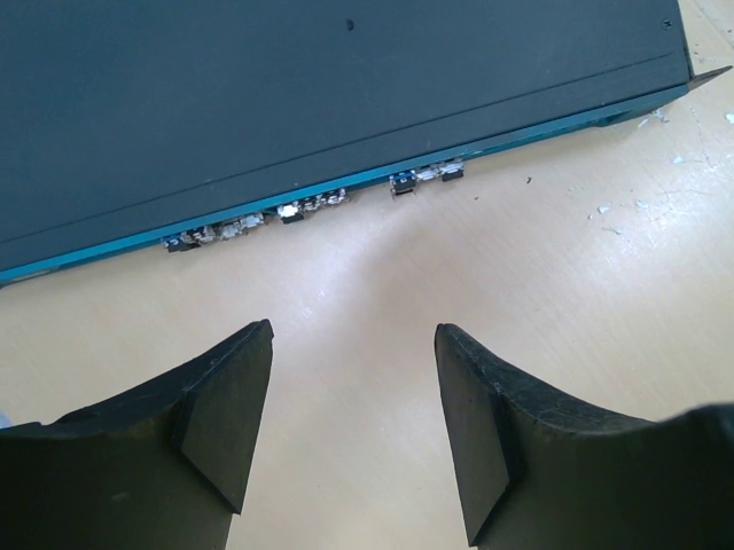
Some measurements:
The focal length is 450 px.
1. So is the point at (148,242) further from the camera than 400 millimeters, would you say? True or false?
False
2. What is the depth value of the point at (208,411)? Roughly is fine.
98 millimeters
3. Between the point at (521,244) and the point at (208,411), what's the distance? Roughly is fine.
222 millimeters
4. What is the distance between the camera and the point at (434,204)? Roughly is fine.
274 millimeters
